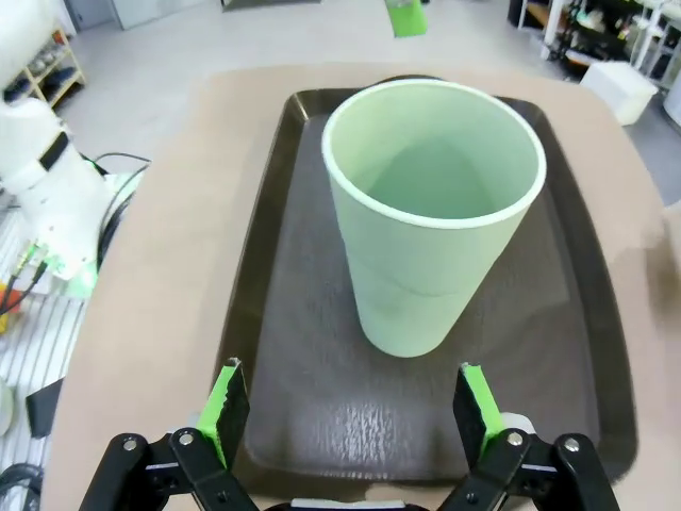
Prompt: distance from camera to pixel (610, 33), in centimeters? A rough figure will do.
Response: 168

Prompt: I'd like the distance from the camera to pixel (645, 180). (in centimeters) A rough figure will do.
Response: 34

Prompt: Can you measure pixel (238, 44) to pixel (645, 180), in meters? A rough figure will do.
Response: 2.66

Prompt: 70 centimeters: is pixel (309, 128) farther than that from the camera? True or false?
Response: False

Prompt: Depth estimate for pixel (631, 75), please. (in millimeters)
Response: 1573

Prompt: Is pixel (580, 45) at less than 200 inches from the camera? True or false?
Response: True

